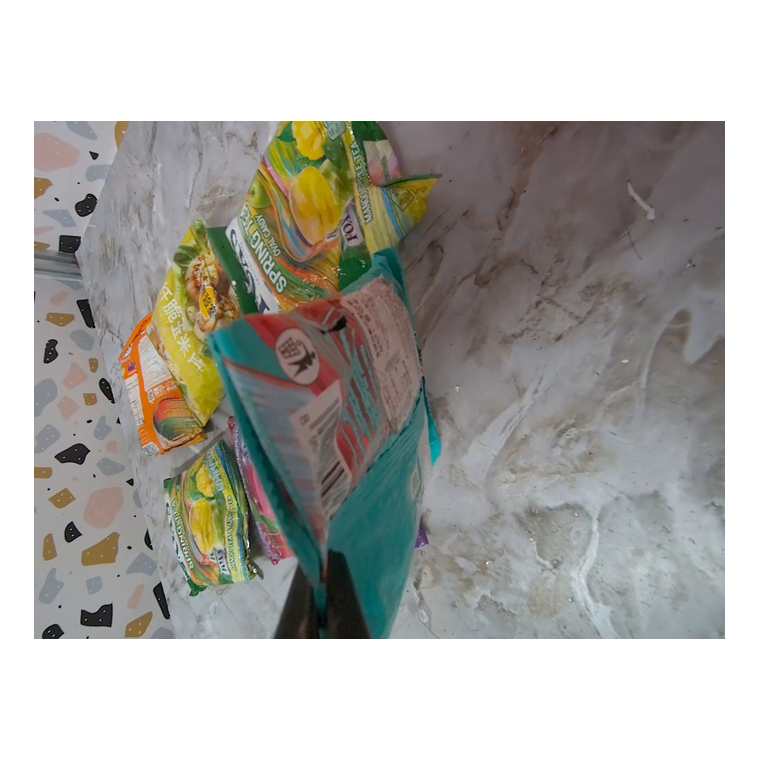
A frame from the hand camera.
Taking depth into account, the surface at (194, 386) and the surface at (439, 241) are 9.4 inches apart.
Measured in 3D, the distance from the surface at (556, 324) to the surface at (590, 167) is 2.7 inches.
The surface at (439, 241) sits 8.1 inches from the camera.
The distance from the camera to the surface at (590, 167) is 6.8 inches.
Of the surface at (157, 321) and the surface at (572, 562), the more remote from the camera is the surface at (157, 321).
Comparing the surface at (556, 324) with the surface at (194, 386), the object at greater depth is the surface at (194, 386).
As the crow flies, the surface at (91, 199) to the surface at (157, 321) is 14.6 inches.
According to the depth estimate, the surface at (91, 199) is 18.1 inches from the camera.
